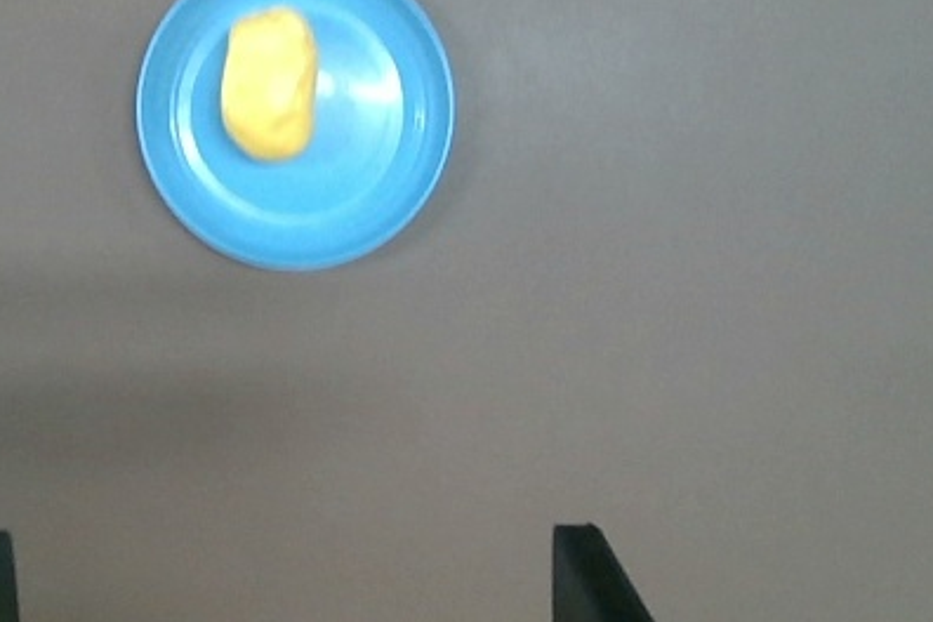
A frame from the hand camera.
Would someone be mistaken to describe the plate at [321, 208] as smaller than the yellow potato? -> Yes.
Which would need the larger protective sleeve, the yellow potato or the plate at [321, 208]? -> The plate.
Which of the image's two halves, left or right, should you print if you want the yellow potato in the print? -> Left.
